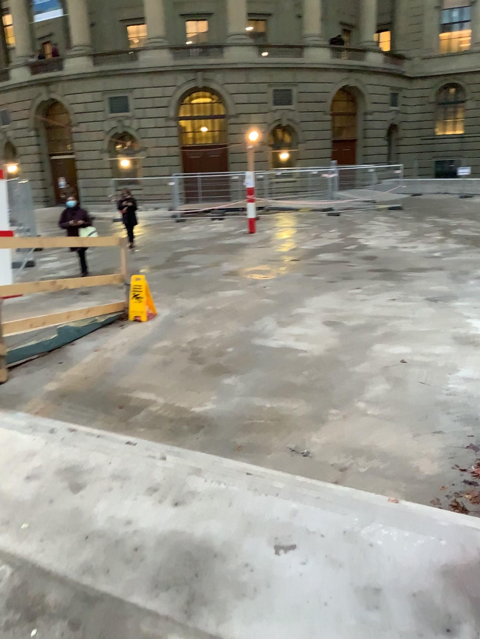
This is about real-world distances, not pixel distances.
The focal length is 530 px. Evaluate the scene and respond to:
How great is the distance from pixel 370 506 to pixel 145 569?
984 millimetres

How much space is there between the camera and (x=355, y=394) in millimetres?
4914

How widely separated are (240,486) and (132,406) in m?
2.74

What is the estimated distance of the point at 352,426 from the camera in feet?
14.3

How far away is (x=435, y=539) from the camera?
1.89m

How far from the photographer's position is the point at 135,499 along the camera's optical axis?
7.27 feet

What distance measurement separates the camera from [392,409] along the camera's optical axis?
4.59 metres

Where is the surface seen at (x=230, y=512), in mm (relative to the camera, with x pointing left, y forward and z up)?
(35, 2078, -782)

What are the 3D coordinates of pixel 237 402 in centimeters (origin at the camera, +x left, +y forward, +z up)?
(1, 489, -83)

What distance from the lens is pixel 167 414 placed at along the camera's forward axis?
4715 mm

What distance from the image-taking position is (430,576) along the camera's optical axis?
1722mm

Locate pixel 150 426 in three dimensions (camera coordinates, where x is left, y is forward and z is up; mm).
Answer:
(754, 4496, -971)

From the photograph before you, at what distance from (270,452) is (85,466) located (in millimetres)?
1890

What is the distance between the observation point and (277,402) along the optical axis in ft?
15.9

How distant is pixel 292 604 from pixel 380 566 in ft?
1.10

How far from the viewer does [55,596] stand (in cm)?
172

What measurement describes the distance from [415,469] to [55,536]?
261 centimetres
